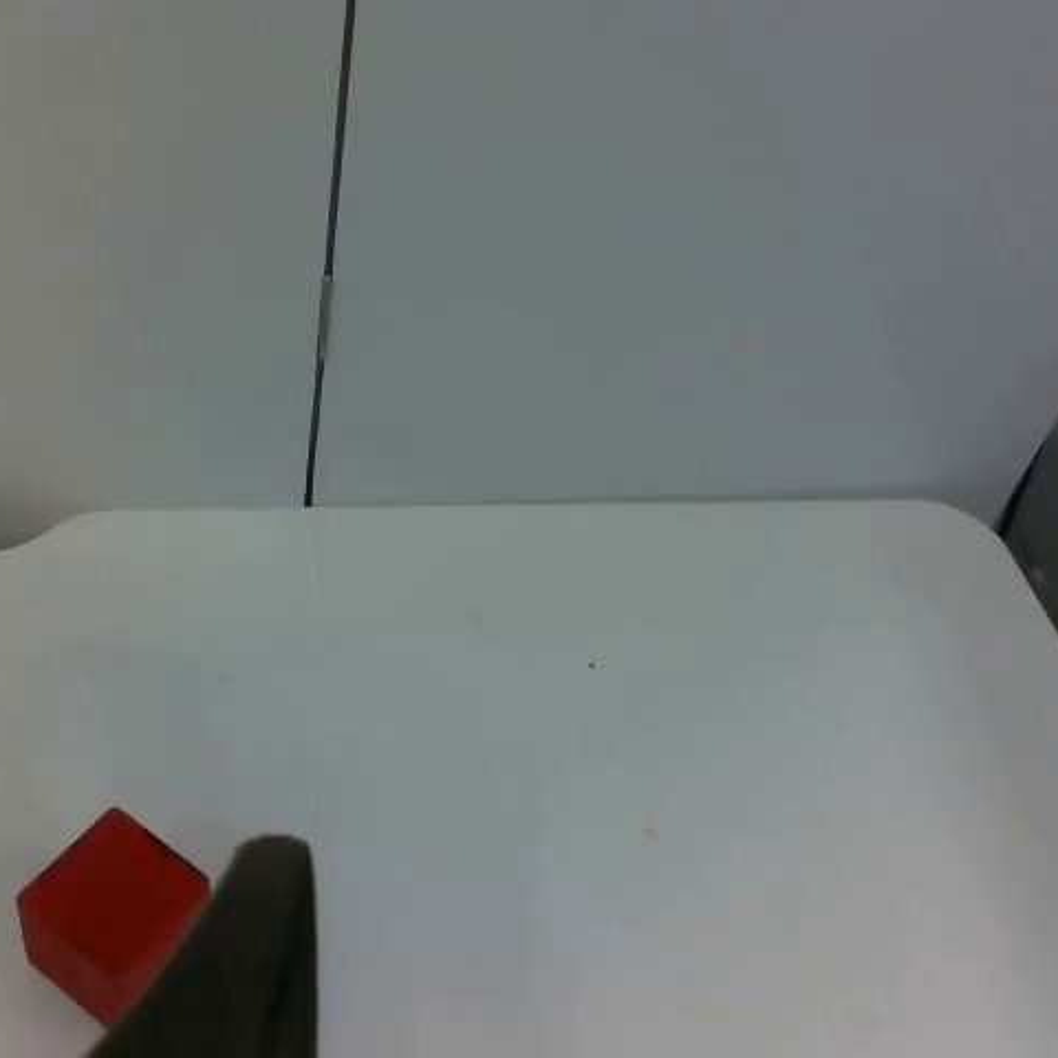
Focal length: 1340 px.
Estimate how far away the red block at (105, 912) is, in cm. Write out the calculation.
Real span ≈ 6.4 cm
Endpoints: (52, 980), (162, 842)
Span in pixels = √((162 − 52)² + (980 − 842)²) = 176 px
Distance = focal length × real span / span in pixels = 1340 × 6.4 / 176 = 48.7 cm
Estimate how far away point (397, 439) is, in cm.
66.6
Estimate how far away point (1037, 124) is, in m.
0.574
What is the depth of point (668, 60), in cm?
53.1
